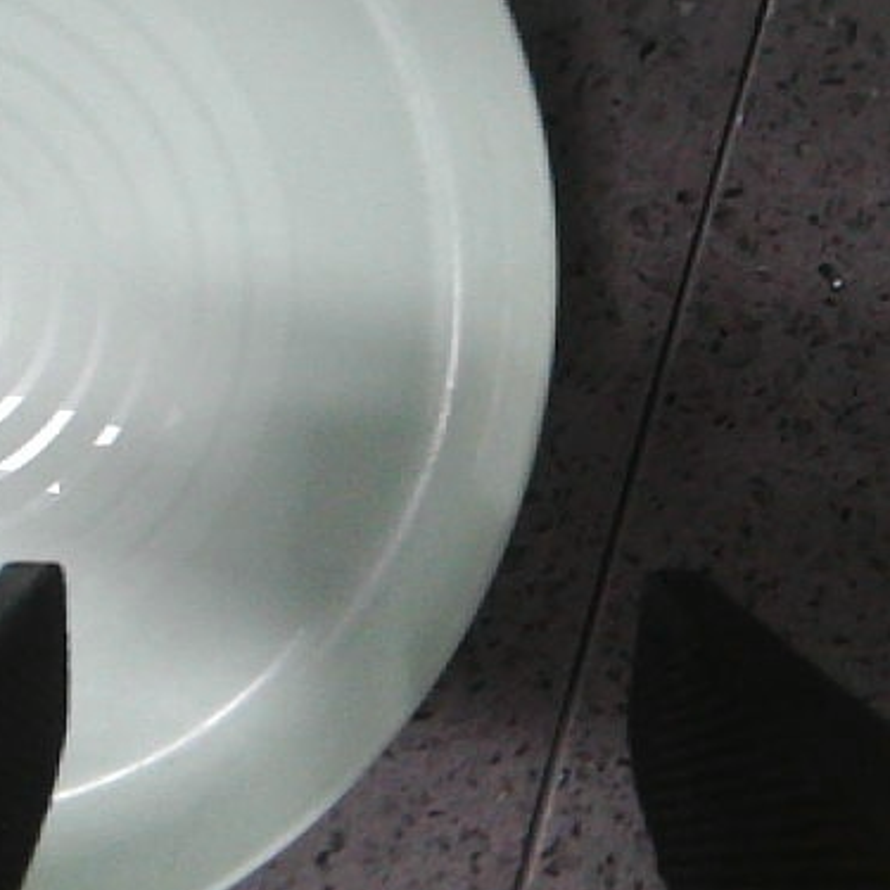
**Question:** Give the two-axis move, ignoring depth, that centers the gripper on the plate @ (x=81, y=212).
**Answer:** Needs 3.8 centimeters to the left and 3.2 centimeters up to point at the plate @ (x=81, y=212).

**Question:** 10 centimeters forward along the gripper axis — would that still leave it short of the plate @ (x=81, y=212)? Yes or no?
**Answer:** no

